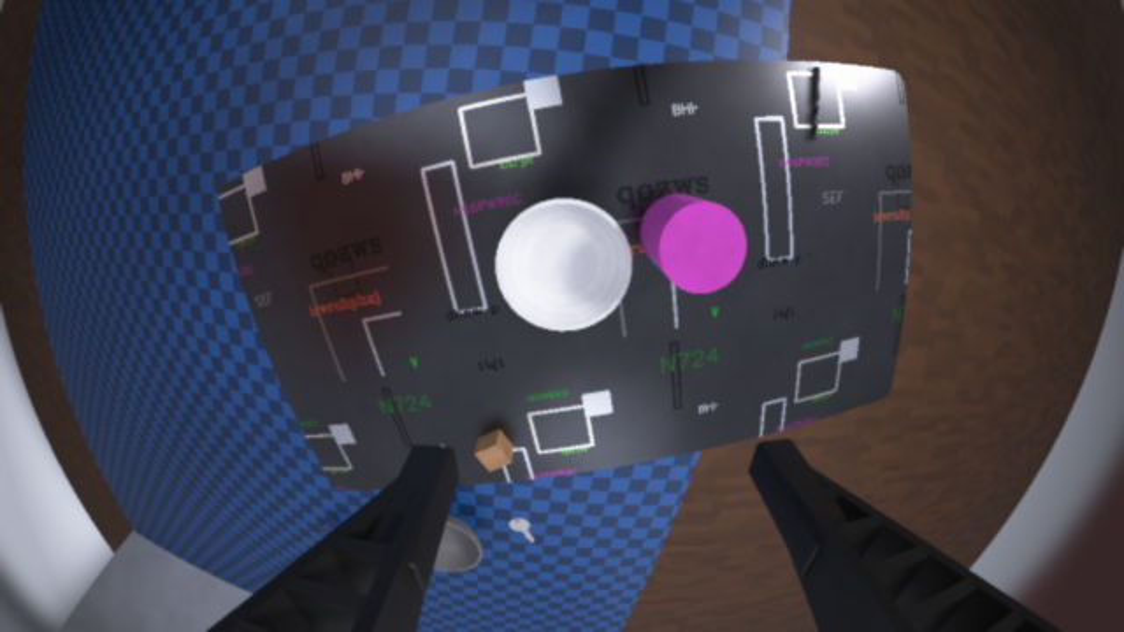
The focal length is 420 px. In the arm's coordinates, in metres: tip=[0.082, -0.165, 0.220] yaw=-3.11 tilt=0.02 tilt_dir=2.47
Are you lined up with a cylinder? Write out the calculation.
Cylinder: pixel (694, 243)
Spot straight below the gripper: (571, 243)
Offset right in the picture ≈ 0.071 m
Offset up in the picture ≈ 0.012 m
Picture right, in the arm's axes = (cos(yaw), sin(yaw)) = (cos(-3.11), sin(-3.11)) = (-1.000, -0.032)
Picture up, in the arm's axes = (-sin(yaw), cos(yaw)) = (0.032, -1.000)
Move = offset right * picture right + offset up * picture up = 0.071 * (-1.000, -0.032) + 0.012 * (0.032, -1.000) = (-0.071, -0.014) m
New position = tip + move = (0.082, -0.165) + (-0.071, -0.014) = (0.011, -0.179) m
Length of the move = sqrt((-0.071)^2 + (-0.014)^2) = 0.072 m
Lined up (within 0.02 m)? 0.072 >= 0.02, so no
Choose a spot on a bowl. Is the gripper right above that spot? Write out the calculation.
Bowl: pixel (564, 264)
Spot straight below the gripper: (571, 243)
Offset right in the picture ≈ -0.004 m
Offset up in the picture ≈ -0.015 m
Picture right, in the arm's axes = (cos(yaw), sin(yaw)) = (cos(-3.11), sin(-3.11)) = (-1.000, -0.032)
Picture up, in the arm's axes = (-sin(yaw), cos(yaw)) = (0.032, -1.000)
Move = offset right * picture right + offset up * picture up = -0.004 * (-1.000, -0.032) + (-0.015) * (0.032, -1.000) = (0.004, 0.015) m
New position = tip + move = (0.082, -0.165) + (0.004, 0.015) = (0.086, -0.150) m
Length of the move = sqrt(0.004^2 + 0.015^2) = 0.016 m
Lined up (within 0.02 m)? 0.016 < 0.02, so yes
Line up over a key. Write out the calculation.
Key: pixel (522, 525)
Spot straight below the gripper: (571, 243)
Offset right in the picture ≈ -0.046 m
Offset up in the picture ≈ -0.288 m
Picture right, in the arm's axes = (cos(yaw), sin(yaw)) = (cos(-3.11), sin(-3.11)) = (-1.000, -0.032)
Picture up, in the arm's axes = (-sin(yaw), cos(yaw)) = (0.032, -1.000)
Move = offset right * picture right + offset up * picture up = -0.046 * (-1.000, -0.032) + (-0.288) * (0.032, -1.000) = (0.037, 0.289) m
New position = tip + move = (0.082, -0.165) + (0.037, 0.289) = (0.119, 0.124) m
Length of the move = sqrt(0.037^2 + 0.289^2) = 0.291 m
Already lined up (within 0.02 m)? 0.291 >= 0.02, so no
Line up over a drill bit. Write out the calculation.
Drill bit: pixel (815, 100)
Spot straight below the gripper: (571, 243)
Offset right in the picture ≈ 0.188 m
Offset up in the picture ≈ 0.122 m
Picture right, in the arm's axes = (cos(yaw), sin(yaw)) = (cos(-3.11), sin(-3.11)) = (-1.000, -0.032)
Picture up, in the arm's axes = (-sin(yaw), cos(yaw)) = (0.032, -1.000)
Move = offset right * picture right + offset up * picture up = 0.188 * (-1.000, -0.032) + 0.122 * (0.032, -1.000) = (-0.184, -0.128) m
New position = tip + move = (0.082, -0.165) + (-0.184, -0.128) = (-0.102, -0.293) m
Length of the move = sqrt((-0.184)^2 + (-0.128)^2) = 0.224 m
Already lined up (within 0.02 m)? 0.224 >= 0.02, so no
